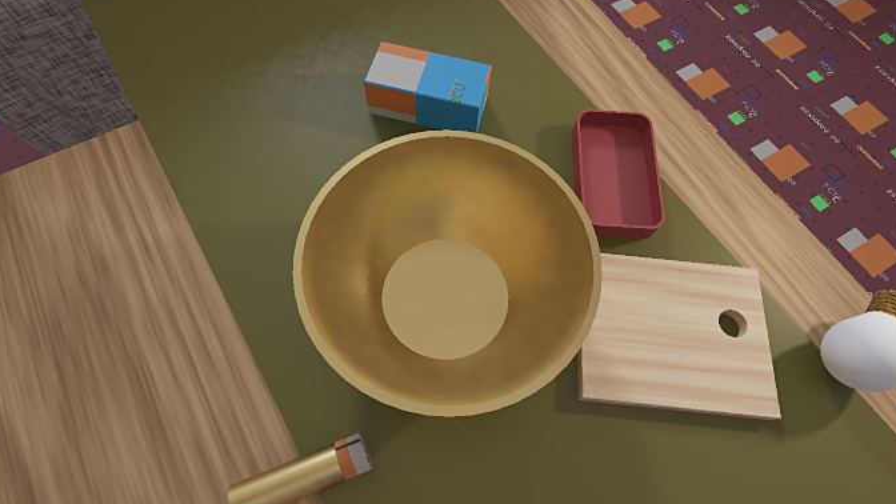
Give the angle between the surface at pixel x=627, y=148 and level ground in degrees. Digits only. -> 0
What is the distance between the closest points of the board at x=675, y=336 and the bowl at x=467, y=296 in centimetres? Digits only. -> 2.7
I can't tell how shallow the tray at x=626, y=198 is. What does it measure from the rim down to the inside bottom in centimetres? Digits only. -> 1.3
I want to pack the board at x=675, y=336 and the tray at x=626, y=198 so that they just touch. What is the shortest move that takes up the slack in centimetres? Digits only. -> 1.4
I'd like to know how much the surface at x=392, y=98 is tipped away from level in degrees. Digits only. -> 90
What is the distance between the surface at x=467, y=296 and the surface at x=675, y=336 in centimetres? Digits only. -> 11.6
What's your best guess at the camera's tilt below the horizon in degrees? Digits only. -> 66
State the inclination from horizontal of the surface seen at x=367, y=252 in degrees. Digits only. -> 51
